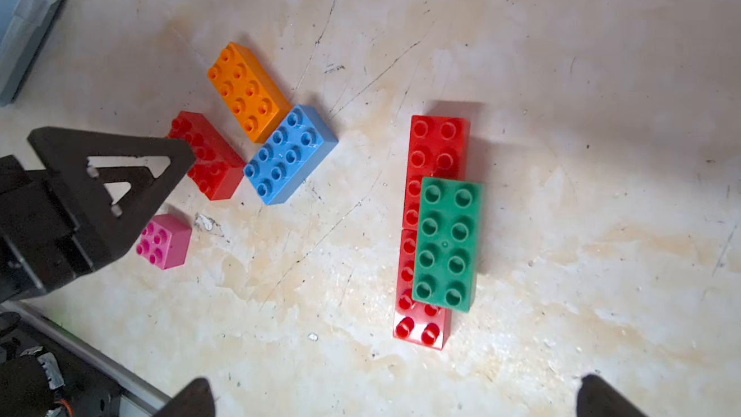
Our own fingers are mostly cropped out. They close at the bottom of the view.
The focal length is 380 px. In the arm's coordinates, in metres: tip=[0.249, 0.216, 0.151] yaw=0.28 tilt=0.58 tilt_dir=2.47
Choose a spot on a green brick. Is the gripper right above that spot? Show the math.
Green brick: pixel (448, 242)
Going straight down, the gripper lands at: (467, 293)
Error right in the image ≈ -0.010 m
Error up in the image ≈ 0.025 m
Image right, in the arm's axes = (cos(yaw), sin(yaw)) = (cos(0.28), sin(0.28)) = (0.961, 0.276)
Image up, in the arm's axes = (-sin(yaw), cos(yaw)) = (-0.276, 0.961)
Move = error right · image right + error up · image up = -0.010 · (0.961, 0.276) + 0.025 · (-0.276, 0.961) = (-0.017, 0.021) m
New position = tip + move = (0.249, 0.216) + (-0.017, 0.021) = (0.232, 0.237) m
Length of the move = √((-0.017)² + 0.021²) = 0.027 m
Lined up (within 0.02 m)? 0.027 ≥ 0.02, so no
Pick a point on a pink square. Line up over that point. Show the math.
Pink square: pixel (162, 241)
Going straight down, the gripper lands at: (467, 293)
Error right in the image ≈ -0.246 m
Error up in the image ≈ 0.010 m
Image right, in the arm's axes = (cos(yaw), sin(yaw)) = (cos(0.28), sin(0.28)) = (0.961, 0.276)
Image up, in the arm's axes = (-sin(yaw), cos(yaw)) = (-0.276, 0.961)
Move = error right · image right + error up · image up = -0.246 · (0.961, 0.276) + 0.010 · (-0.276, 0.961) = (-0.239, -0.058) m
New position = tip + move = (0.249, 0.216) + (-0.239, -0.058) = (0.010, 0.158) m
Length of the move = √((-0.239)² + (-0.058)²) = 0.246 m
Lined up already (within 0.02 m)? 0.246 ≥ 0.02, so no
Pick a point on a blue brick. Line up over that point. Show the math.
Blue brick: pixel (291, 152)
Going straight down, the gripper lands at: (467, 293)
Error right in the image ≈ -0.121 m
Error up in the image ≈ 0.073 m
Image right, in the arm's axes = (cos(yaw), sin(yaw)) = (cos(0.28), sin(0.28)) = (0.961, 0.276)
Image up, in the arm's axes = (-sin(yaw), cos(yaw)) = (-0.276, 0.961)
Move = error right · image right + error up · image up = -0.121 · (0.961, 0.276) + 0.073 · (-0.276, 0.961) = (-0.136, 0.037) m
New position = tip + move = (0.249, 0.216) + (-0.136, 0.037) = (0.113, 0.253) m
Length of the move = √((-0.136)² + 0.037²) = 0.141 m
Lined up already (within 0.02 m)? 0.141 ≥ 0.02, so no
